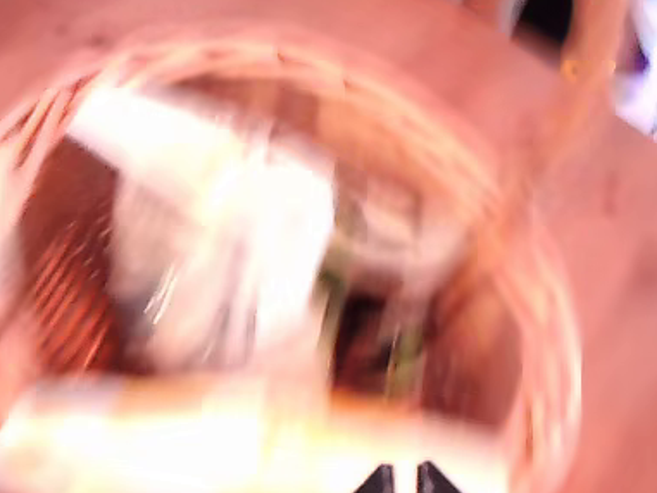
(1) What's the distance from my viewpoint to the point at (397, 142), in cm? No need to be exact.
Solution: 34
(2) Which is the far one, the point at (613, 436) or the point at (64, 12)?
Solution: point at (64, 12)
(3) Which is the more faraway one, the point at (407, 137) or the point at (461, 123)?
Solution: point at (461, 123)
